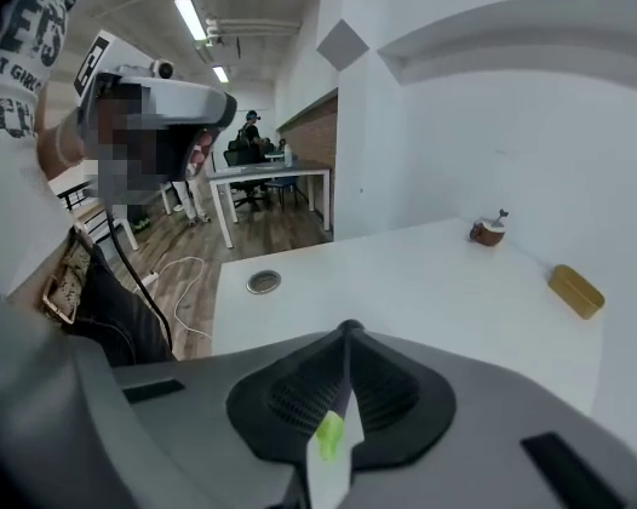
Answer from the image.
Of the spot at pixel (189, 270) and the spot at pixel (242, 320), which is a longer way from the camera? The spot at pixel (189, 270).
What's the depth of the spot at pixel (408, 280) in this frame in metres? 0.345 meters.
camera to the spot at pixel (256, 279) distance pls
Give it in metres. 0.369 meters.
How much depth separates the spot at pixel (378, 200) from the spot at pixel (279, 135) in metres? 4.524 meters.
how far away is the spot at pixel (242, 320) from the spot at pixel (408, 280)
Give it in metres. 0.319 meters.
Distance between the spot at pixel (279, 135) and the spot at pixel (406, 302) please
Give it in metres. 6.881 meters.
